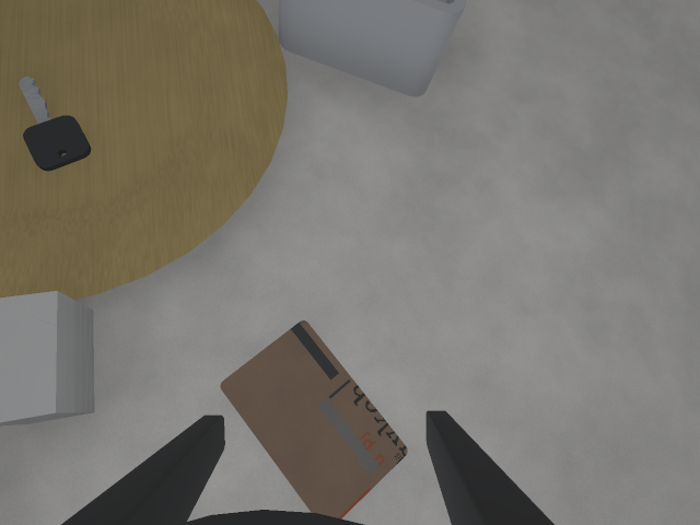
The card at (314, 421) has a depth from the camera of 0.218 m.
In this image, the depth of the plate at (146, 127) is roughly 0.252 m.
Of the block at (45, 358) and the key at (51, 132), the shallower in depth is the block.
